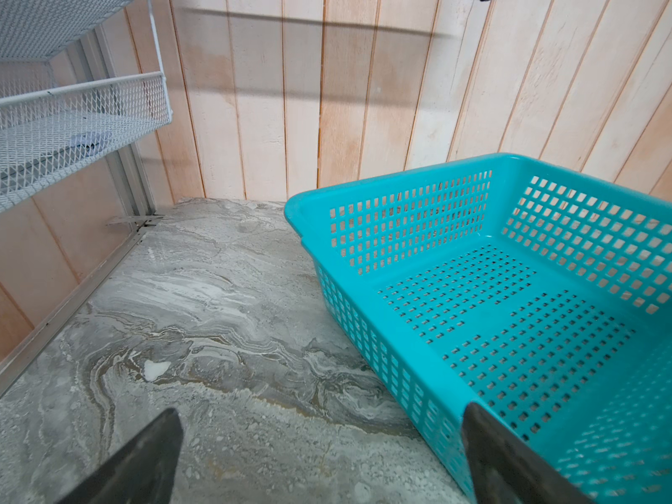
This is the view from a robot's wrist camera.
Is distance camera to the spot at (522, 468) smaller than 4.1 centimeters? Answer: no
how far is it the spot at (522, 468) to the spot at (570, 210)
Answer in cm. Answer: roughly 33.0 centimeters
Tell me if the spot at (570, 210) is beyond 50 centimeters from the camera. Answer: no
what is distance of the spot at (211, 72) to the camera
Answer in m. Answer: roughly 0.376 meters
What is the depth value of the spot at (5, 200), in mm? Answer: roughly 154 millimeters
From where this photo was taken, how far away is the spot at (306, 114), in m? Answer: roughly 0.411 meters
